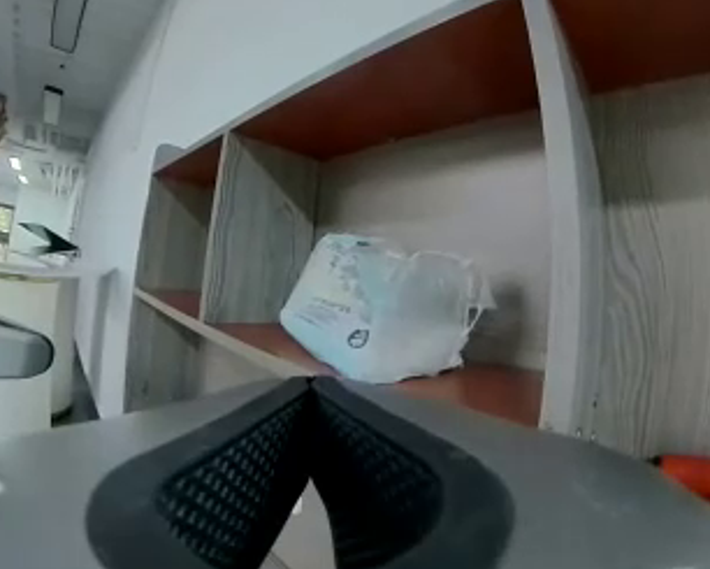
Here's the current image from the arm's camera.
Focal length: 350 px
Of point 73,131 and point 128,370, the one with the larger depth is point 73,131.
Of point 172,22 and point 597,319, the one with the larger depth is point 172,22.
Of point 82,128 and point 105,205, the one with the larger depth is point 82,128.
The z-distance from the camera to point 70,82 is eight feet.
